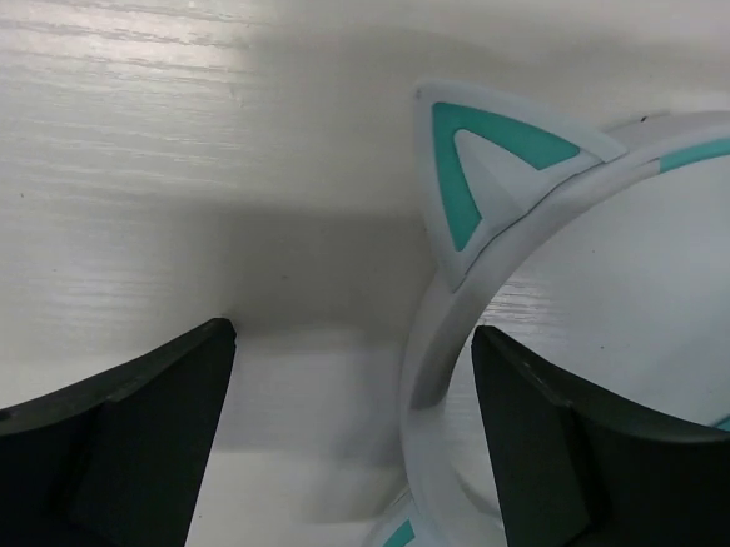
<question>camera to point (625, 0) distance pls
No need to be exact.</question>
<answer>Somewhere near 13 cm.</answer>
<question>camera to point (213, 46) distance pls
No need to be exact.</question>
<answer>Somewhere near 12 cm.</answer>
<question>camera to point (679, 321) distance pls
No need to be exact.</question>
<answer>Somewhere near 17 cm.</answer>
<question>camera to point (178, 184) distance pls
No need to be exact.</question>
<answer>Somewhere near 13 cm.</answer>
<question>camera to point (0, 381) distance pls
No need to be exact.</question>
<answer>Somewhere near 15 cm.</answer>
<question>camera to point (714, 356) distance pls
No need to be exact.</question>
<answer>Somewhere near 18 cm.</answer>
